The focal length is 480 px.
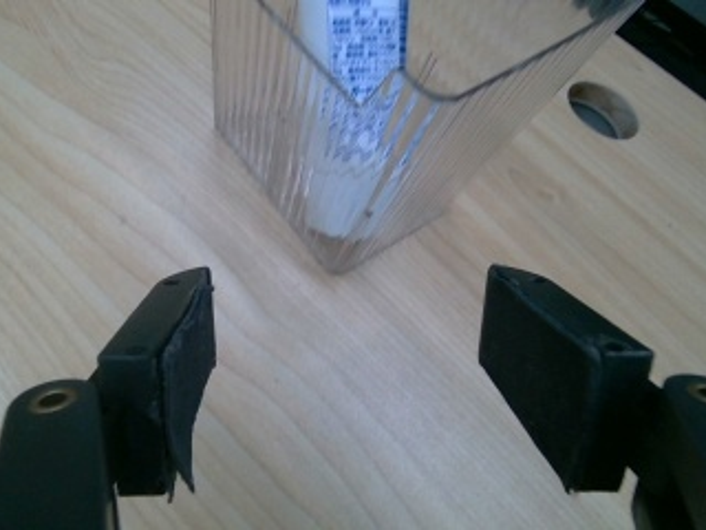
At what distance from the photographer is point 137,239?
188mm

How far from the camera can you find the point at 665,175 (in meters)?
0.303

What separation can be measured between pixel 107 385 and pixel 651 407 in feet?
0.249

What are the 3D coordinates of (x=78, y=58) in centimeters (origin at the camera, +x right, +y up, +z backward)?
(-13.4, 10.1, -22.1)

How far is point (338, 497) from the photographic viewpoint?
6.66 inches

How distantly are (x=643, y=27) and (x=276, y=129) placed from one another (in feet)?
5.988

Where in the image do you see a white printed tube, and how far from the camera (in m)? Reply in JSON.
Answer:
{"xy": [360, 67], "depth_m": 0.165}

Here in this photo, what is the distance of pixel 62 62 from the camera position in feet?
0.712

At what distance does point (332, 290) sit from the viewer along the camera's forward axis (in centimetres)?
20.4

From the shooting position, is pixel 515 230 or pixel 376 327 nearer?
pixel 376 327

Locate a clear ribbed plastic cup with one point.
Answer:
(393, 100)

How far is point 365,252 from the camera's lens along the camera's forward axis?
199mm

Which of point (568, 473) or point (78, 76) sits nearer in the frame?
point (568, 473)

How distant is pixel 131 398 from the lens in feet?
0.211

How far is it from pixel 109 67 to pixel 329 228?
143 mm

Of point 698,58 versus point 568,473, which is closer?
point 568,473

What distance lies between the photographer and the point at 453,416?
0.195m

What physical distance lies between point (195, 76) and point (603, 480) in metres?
0.237

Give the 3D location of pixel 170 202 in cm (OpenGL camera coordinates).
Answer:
(-7.9, 2.7, -20.1)
